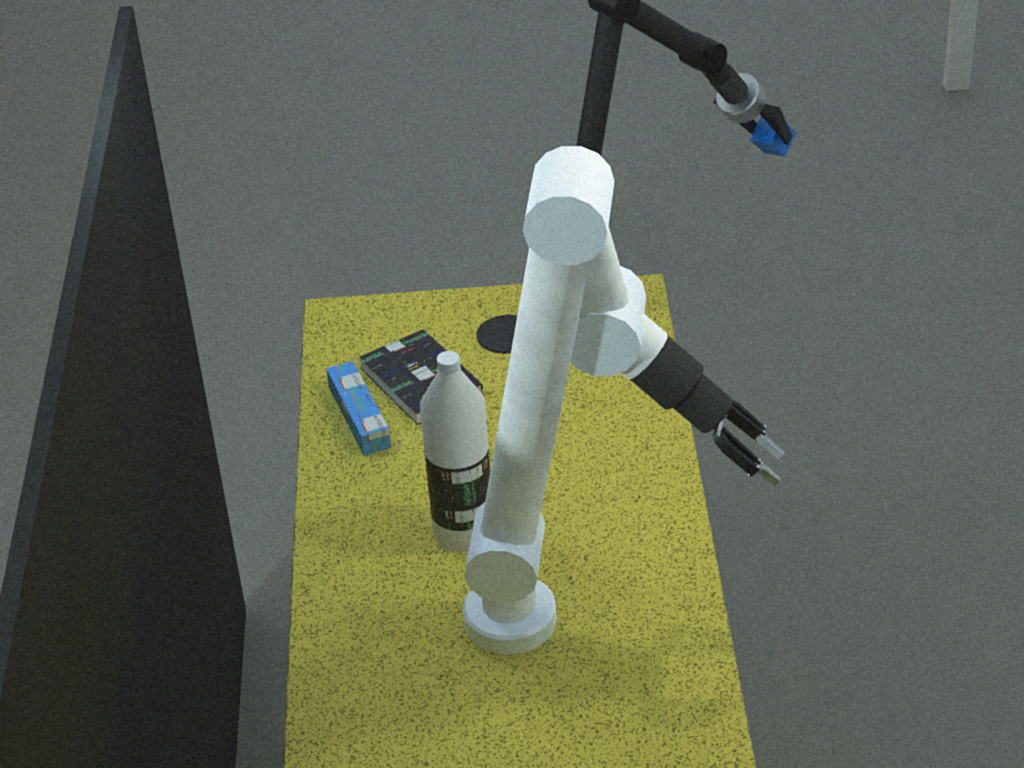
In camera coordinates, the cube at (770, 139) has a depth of 3.36 m.
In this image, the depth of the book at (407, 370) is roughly 3.14 m.
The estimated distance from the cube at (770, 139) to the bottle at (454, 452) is 0.94 m.
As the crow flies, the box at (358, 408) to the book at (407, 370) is 0.13 m.
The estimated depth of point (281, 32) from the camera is 5.49 m.
